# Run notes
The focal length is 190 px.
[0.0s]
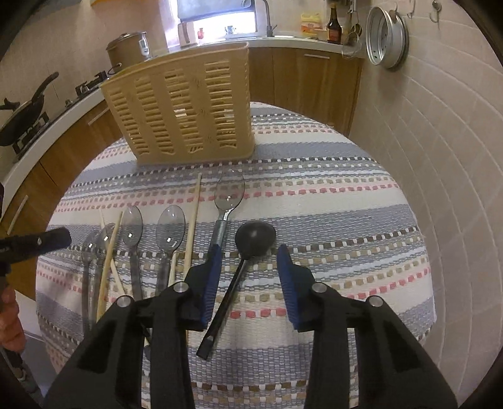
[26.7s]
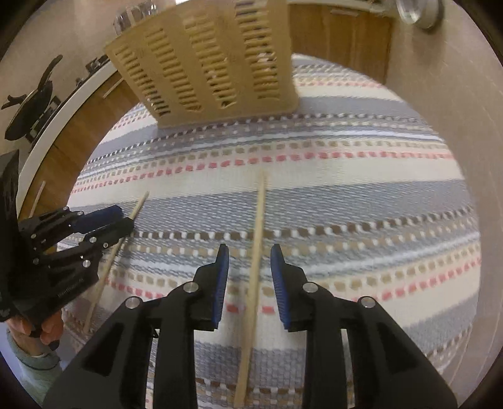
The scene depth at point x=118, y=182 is 208 millimeters.
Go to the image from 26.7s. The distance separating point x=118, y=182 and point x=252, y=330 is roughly 228 millimeters.
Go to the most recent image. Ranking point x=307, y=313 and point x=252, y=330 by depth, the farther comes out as point x=252, y=330.
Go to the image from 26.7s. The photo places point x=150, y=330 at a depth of 63 millimeters.
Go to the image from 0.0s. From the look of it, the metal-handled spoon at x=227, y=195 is 222 millimeters from the camera.
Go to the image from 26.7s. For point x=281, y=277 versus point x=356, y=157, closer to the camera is point x=281, y=277.
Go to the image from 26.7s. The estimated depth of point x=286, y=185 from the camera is 160 millimeters.
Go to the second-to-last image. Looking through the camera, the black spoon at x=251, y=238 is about 174 millimeters away.
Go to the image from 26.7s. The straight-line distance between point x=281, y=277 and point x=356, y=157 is 135 millimeters.
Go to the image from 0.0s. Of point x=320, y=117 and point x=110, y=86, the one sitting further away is point x=320, y=117.
